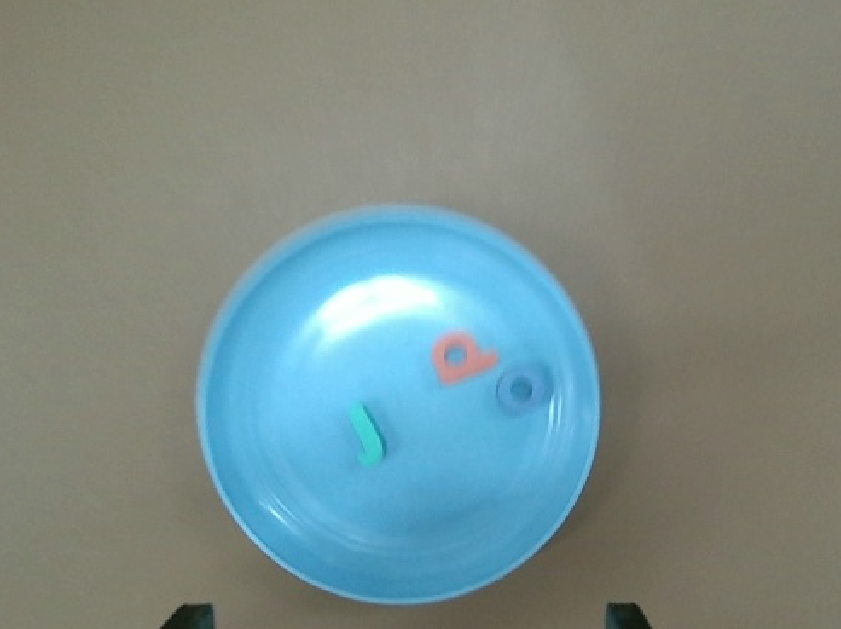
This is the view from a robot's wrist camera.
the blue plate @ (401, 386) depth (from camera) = 344 millimeters.
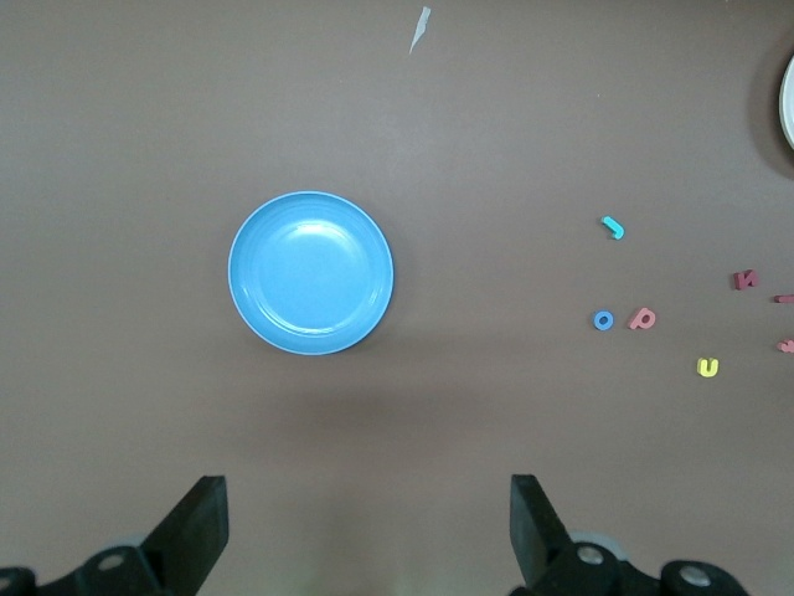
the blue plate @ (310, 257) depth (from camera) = 593 millimeters.
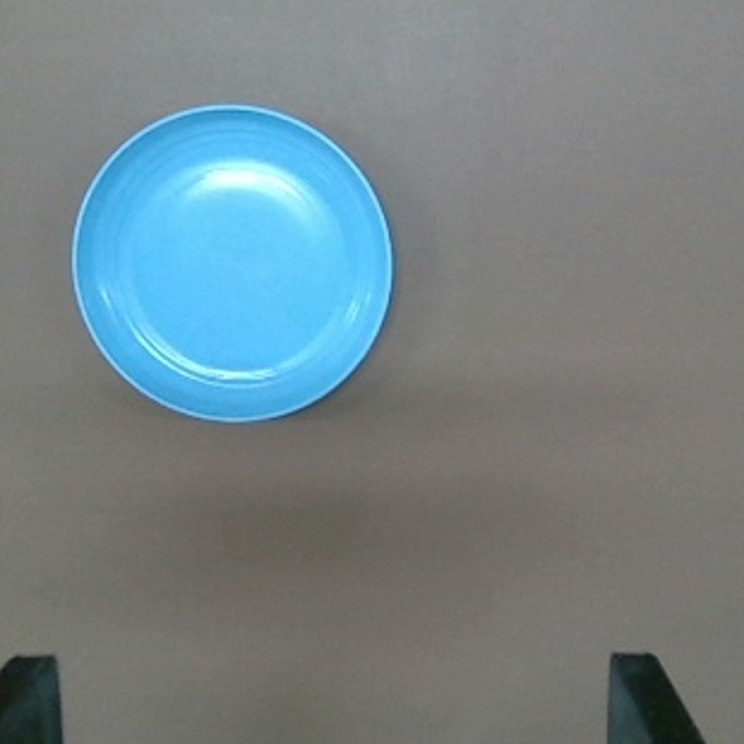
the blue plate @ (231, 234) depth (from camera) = 593 millimeters.
